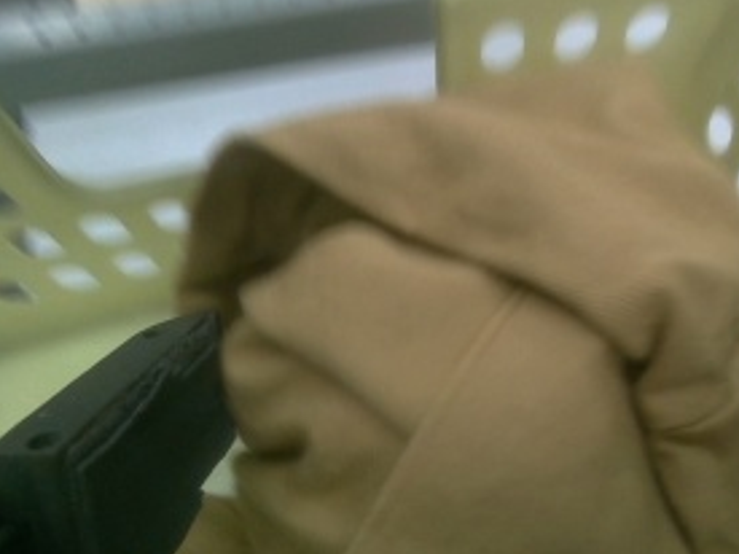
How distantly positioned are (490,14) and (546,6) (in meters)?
0.010

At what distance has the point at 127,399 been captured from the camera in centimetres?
7.1

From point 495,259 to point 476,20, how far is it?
0.192 feet

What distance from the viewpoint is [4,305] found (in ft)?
0.566

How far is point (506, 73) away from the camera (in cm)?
11.8

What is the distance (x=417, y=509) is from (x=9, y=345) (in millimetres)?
166

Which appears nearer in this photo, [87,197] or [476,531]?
[476,531]

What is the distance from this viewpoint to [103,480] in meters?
0.063

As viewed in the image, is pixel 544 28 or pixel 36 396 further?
pixel 36 396

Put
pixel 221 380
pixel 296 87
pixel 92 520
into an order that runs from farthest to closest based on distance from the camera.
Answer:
pixel 296 87 → pixel 221 380 → pixel 92 520

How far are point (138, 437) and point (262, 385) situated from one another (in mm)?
19

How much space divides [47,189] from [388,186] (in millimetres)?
94

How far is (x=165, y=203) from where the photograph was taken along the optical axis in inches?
5.92

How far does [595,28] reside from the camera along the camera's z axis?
11.3 cm

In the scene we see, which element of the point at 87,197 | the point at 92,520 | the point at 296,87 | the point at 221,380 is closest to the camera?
the point at 92,520

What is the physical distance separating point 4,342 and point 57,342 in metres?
0.014

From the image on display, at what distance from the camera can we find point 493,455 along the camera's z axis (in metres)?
0.064

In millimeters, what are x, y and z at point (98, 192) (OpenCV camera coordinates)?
(-62, -19, 143)

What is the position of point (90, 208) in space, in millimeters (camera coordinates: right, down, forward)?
(-65, -16, 147)

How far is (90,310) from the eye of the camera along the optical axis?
0.599 feet

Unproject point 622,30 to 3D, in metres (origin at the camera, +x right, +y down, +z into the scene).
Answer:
(0.053, -0.051, 0.118)

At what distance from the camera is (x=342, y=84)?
0.674 feet

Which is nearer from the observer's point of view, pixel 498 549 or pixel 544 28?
pixel 498 549
